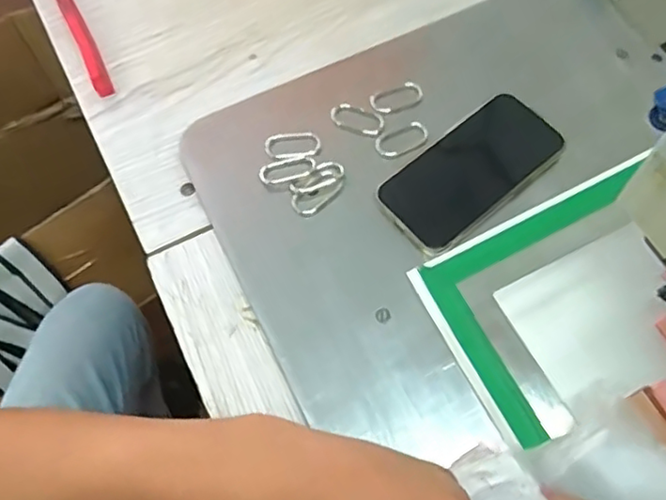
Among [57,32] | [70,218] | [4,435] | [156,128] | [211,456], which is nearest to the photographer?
[211,456]

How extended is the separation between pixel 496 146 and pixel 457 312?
13.7 cm

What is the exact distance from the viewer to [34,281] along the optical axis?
2.730ft

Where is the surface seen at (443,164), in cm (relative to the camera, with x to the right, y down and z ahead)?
(8.6, -6.7, 48.2)

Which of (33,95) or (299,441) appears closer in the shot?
(299,441)

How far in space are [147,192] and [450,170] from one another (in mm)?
239

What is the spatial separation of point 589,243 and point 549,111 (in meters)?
0.11

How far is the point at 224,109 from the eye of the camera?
20.73 inches

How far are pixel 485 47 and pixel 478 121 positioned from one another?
0.275 feet

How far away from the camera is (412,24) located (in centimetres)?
55.8

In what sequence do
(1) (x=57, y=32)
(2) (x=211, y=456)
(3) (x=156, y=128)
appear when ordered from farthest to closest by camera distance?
(1) (x=57, y=32)
(3) (x=156, y=128)
(2) (x=211, y=456)

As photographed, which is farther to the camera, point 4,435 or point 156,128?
point 156,128

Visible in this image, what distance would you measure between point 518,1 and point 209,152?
1.014 ft

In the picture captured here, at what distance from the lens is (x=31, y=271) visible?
830 mm

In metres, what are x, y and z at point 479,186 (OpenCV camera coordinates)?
(0.112, -0.048, 0.472)

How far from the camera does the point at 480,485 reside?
0.34 m

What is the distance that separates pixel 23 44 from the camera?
1016 millimetres

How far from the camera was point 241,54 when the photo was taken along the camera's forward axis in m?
0.56

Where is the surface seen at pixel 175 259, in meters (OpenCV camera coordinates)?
(-0.119, 0.008, 0.473)

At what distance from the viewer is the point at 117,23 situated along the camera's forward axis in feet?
1.90

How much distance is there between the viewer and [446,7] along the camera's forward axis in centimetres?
56.7

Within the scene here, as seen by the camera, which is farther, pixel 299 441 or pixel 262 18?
pixel 262 18

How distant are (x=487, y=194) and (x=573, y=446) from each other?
7.72 inches
